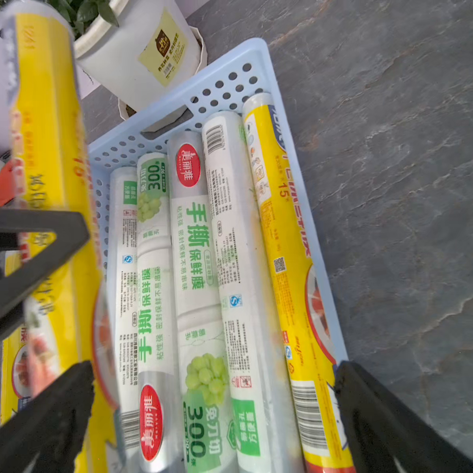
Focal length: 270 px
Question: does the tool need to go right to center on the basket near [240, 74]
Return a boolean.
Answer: True

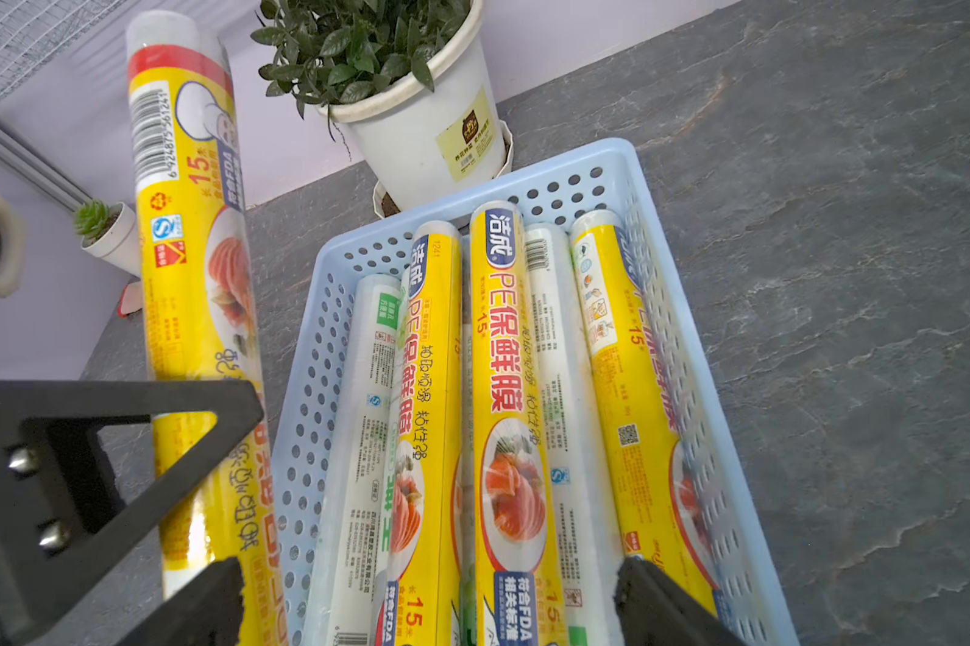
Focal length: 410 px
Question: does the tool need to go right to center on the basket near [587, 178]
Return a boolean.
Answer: True

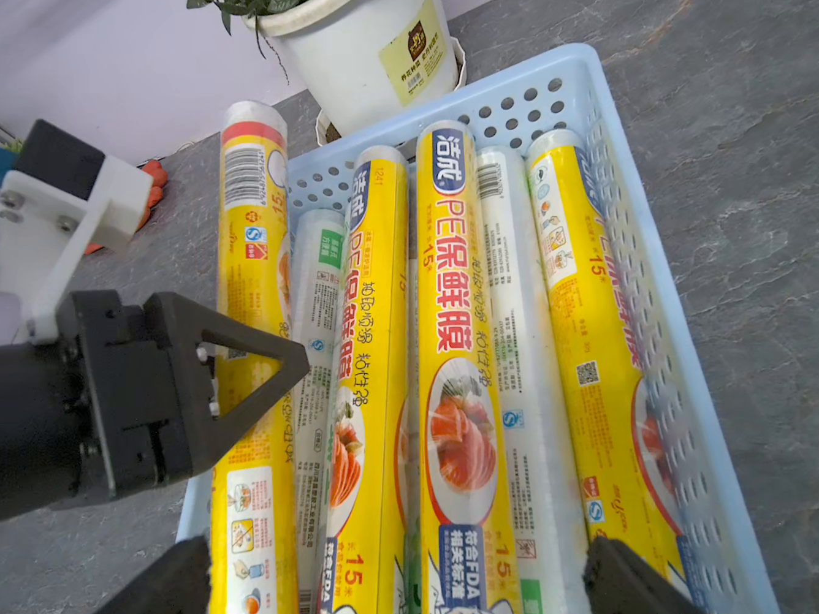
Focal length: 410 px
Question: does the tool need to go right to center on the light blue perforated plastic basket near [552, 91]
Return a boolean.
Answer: True

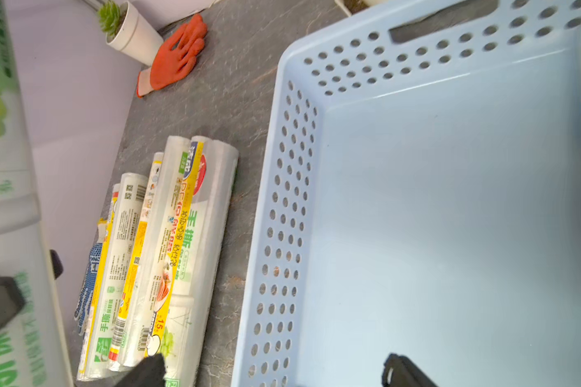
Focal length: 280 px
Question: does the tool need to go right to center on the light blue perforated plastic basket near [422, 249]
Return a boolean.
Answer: True

